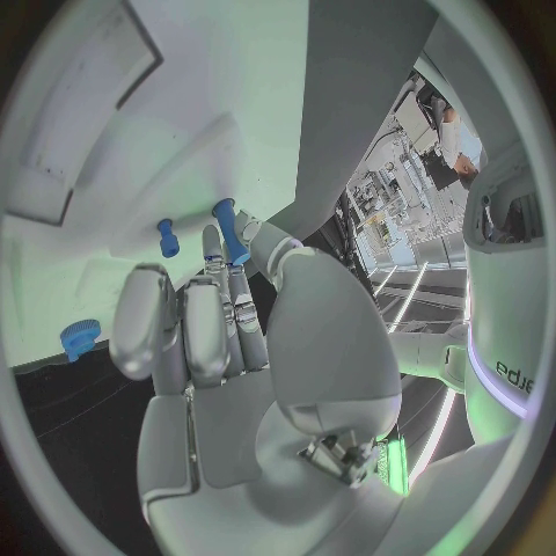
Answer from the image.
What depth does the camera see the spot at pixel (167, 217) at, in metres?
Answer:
0.096 m
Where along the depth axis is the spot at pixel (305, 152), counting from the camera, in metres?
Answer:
0.137 m
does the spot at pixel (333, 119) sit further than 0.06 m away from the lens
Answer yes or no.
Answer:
Yes
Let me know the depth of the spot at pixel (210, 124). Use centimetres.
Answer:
6.4 cm
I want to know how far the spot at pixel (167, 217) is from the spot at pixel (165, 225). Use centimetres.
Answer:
0.6 cm
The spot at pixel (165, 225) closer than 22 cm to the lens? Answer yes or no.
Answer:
Yes
